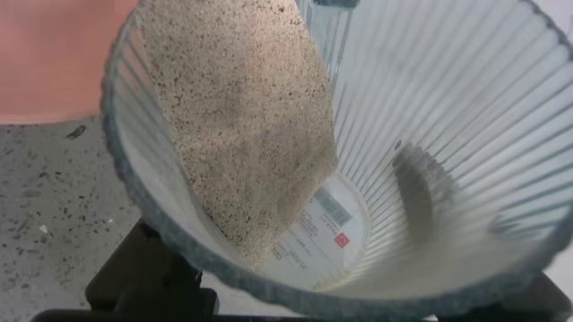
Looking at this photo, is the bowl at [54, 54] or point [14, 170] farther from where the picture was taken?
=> point [14, 170]
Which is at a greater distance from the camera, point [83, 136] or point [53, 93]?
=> point [83, 136]
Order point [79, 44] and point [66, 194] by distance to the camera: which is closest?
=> point [79, 44]
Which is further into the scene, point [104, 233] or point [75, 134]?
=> point [104, 233]
